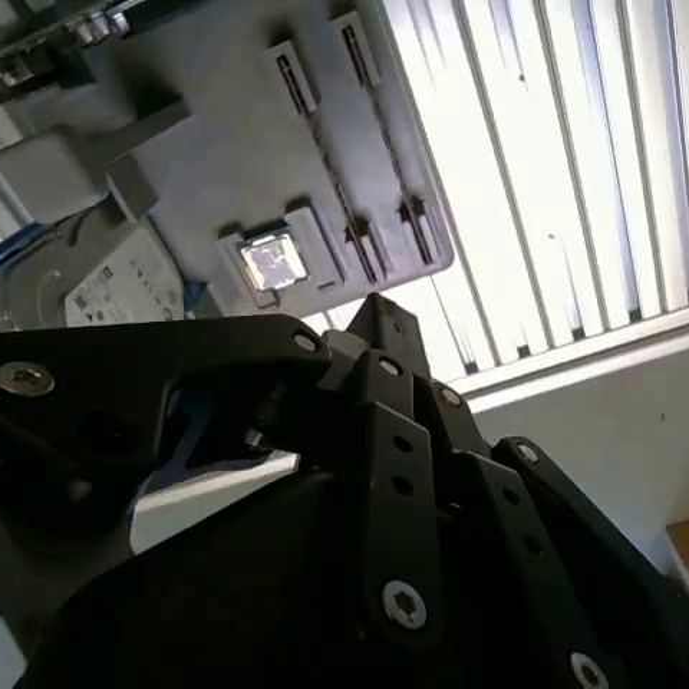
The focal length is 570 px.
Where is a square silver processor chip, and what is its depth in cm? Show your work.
Location: (273, 261)
Opposite edges: (262, 236), (283, 286)
Span in pixels = √((283 - 262)² + (286 - 236)²) = 54 px
True span ≈ 3.4 cm
Distance = focal length × true span / span in pixels = 570 × 3.4 / 54 = 35.9 cm
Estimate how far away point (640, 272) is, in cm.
37.7
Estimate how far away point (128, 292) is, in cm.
31.0
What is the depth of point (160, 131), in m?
0.276
